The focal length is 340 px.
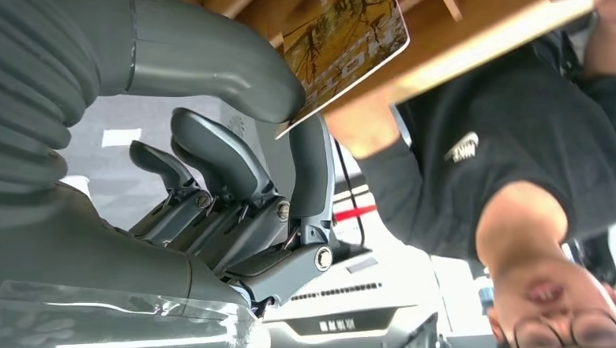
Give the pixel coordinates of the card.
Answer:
(343,38)

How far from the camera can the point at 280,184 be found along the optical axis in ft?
3.474

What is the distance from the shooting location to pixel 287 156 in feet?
3.506

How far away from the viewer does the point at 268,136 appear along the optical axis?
3.579 feet

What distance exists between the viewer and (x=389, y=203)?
0.601 meters

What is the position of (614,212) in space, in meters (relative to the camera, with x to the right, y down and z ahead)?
(0.529, 0.067, 0.596)

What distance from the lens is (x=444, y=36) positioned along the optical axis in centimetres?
17.3

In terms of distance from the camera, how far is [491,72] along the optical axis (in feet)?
2.145

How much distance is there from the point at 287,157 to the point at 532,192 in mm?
662

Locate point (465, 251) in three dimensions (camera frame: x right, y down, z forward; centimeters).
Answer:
(28.9, 14.2, 62.7)

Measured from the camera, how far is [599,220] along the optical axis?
0.603 m

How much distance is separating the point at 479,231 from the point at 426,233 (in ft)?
0.301

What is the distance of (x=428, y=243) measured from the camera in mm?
630
